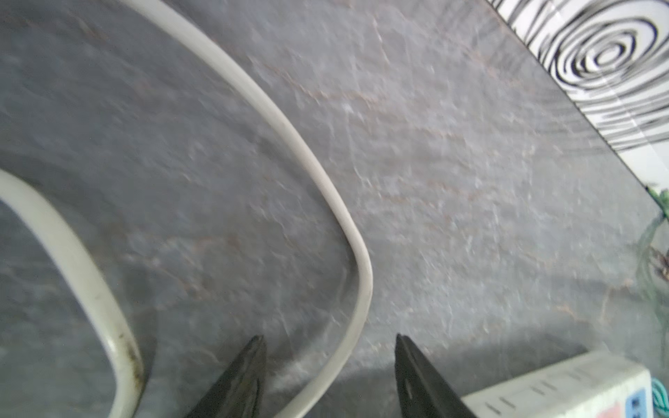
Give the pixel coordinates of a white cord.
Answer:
(364, 263)

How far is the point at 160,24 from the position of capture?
0.089 metres

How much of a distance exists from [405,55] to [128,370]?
0.615ft

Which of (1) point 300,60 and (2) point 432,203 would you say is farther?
(2) point 432,203

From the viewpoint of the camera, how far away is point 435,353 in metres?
0.133

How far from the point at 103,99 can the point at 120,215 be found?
38 millimetres

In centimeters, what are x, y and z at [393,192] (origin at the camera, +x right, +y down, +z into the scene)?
(3.4, -1.0, 12.9)

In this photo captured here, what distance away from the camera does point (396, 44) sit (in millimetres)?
136

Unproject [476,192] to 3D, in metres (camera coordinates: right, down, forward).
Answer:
(0.097, -0.012, 0.157)

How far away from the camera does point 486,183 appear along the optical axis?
16.2 centimetres

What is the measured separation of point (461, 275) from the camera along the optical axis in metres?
0.146

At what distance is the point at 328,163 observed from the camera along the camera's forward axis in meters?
0.114

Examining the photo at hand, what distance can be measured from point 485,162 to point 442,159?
0.041 meters

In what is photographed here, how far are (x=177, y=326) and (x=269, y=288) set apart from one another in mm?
34

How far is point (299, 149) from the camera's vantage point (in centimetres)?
10.9

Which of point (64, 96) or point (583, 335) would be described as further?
point (583, 335)

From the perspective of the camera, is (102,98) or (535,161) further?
(535,161)

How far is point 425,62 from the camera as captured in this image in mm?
145
